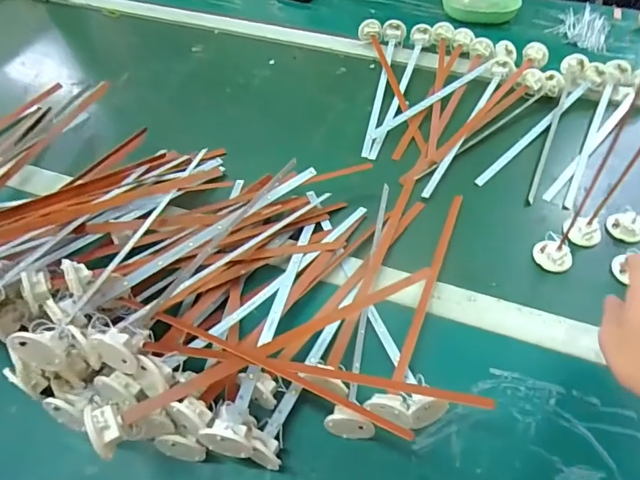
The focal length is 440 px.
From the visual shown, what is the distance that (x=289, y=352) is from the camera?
38.3 cm

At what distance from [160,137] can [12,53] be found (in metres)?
0.611

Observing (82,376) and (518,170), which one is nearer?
(82,376)

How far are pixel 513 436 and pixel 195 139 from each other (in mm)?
525

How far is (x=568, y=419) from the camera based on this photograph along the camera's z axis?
1.153 feet

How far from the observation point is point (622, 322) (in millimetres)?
308

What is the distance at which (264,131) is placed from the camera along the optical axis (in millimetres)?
642

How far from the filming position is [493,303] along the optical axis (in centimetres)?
42.3

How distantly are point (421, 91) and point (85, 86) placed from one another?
0.500m

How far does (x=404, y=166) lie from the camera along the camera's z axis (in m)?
0.565

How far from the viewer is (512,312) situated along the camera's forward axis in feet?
1.359

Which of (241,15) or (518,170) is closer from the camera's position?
(518,170)

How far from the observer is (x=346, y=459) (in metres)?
0.344

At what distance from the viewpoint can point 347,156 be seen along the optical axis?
59.0 cm

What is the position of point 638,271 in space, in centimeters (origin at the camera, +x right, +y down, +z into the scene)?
(24.6, 2.4, 32.6)

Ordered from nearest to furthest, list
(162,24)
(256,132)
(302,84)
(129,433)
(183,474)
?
(129,433) < (183,474) < (256,132) < (302,84) < (162,24)

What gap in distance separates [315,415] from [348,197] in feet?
0.867

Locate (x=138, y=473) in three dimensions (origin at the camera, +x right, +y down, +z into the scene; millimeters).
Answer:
(-143, 185, 357)

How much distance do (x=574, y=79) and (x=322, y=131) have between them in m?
0.395

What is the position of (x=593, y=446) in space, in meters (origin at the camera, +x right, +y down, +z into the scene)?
(0.219, 0.165, 0.338)

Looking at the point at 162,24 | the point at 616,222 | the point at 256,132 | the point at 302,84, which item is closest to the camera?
the point at 616,222

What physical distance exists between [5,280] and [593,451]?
0.486 m

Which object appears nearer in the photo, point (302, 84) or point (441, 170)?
point (441, 170)
